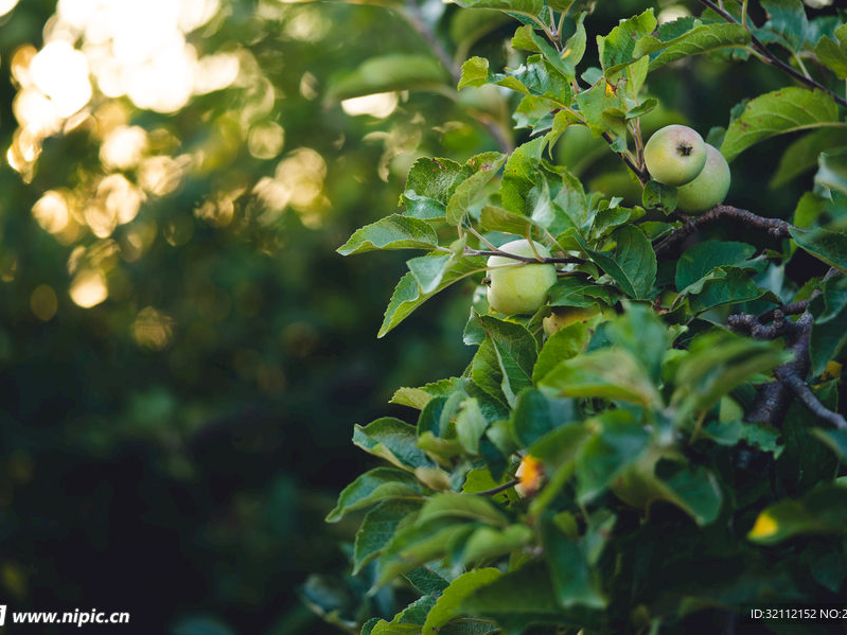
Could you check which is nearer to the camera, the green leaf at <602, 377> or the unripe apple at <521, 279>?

the green leaf

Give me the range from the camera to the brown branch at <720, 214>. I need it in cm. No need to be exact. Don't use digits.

sixty centimetres

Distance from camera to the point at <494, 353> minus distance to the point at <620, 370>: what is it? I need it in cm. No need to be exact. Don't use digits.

fifteen centimetres

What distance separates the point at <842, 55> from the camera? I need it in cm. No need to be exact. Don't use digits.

sixty-two centimetres

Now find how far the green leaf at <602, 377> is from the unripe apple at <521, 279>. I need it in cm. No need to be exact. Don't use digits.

sixteen centimetres

